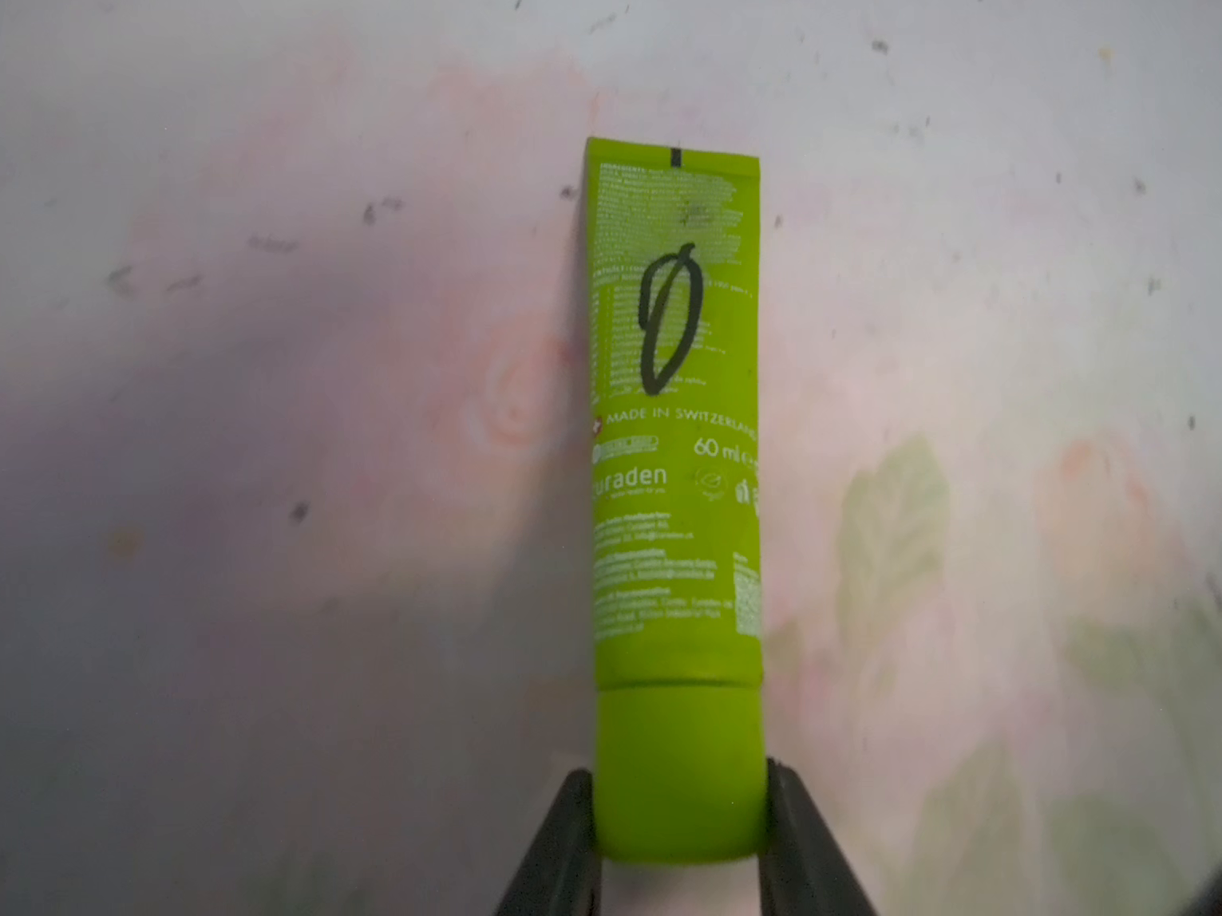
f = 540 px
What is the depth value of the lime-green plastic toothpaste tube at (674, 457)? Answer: Estimated at 0.098 meters.
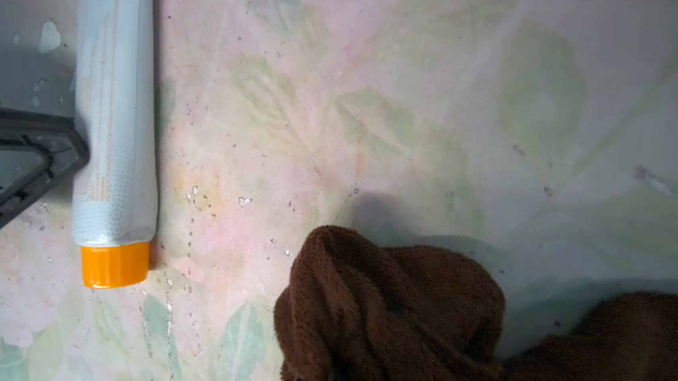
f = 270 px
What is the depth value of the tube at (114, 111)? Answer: Estimated at 0.133 meters.
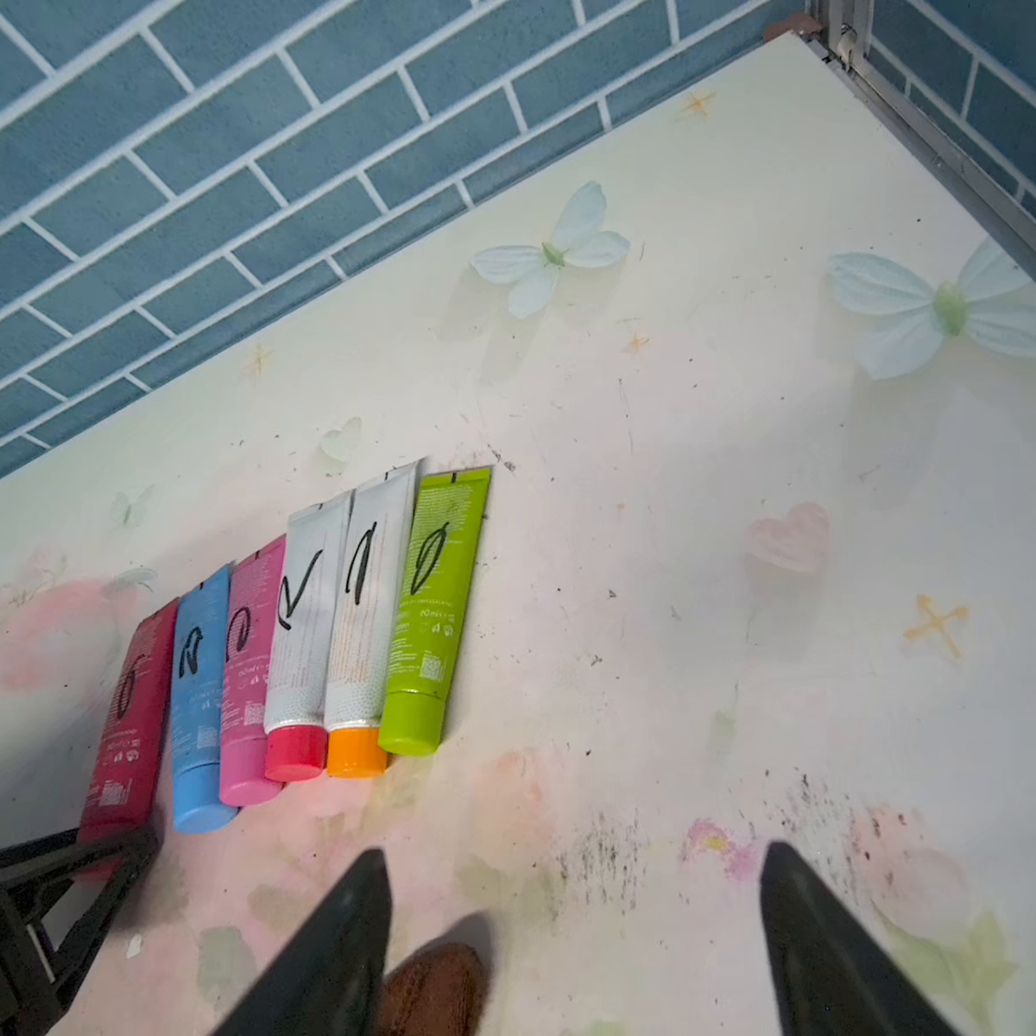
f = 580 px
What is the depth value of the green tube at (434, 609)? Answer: Estimated at 0.305 meters.
